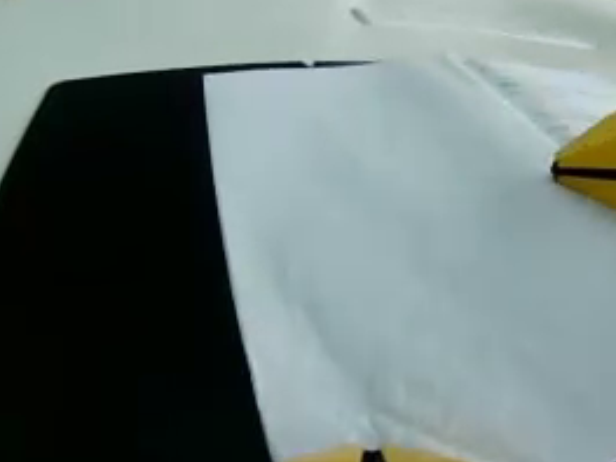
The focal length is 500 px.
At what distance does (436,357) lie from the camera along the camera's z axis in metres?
0.15

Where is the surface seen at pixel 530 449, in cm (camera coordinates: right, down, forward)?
(6.2, 6.4, 12.2)

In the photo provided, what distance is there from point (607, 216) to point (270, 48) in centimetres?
27.6

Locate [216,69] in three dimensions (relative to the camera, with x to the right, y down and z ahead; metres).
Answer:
(-0.066, -0.112, 0.328)

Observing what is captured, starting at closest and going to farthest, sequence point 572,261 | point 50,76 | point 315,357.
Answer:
point 315,357, point 572,261, point 50,76

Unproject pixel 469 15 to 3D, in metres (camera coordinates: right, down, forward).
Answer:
(0.187, -0.258, 0.524)

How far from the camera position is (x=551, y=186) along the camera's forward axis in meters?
0.22

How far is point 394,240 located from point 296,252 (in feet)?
0.13

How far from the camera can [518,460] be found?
0.12 m

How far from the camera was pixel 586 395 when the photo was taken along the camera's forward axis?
0.441 ft

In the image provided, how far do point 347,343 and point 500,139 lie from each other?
164 millimetres

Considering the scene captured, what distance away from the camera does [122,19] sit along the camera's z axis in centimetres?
42.9

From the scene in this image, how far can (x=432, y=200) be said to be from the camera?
0.696 feet

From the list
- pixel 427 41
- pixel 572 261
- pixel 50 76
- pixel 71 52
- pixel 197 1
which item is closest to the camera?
pixel 572 261

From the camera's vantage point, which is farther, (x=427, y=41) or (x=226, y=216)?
(x=427, y=41)

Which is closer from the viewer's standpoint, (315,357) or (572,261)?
(315,357)

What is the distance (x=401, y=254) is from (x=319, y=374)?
0.207ft

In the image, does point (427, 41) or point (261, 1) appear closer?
point (427, 41)

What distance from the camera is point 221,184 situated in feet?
0.72

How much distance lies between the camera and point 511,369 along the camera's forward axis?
14.4cm

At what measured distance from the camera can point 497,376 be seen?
0.14m

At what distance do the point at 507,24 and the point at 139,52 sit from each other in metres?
0.41

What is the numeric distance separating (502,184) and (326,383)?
5.46 inches
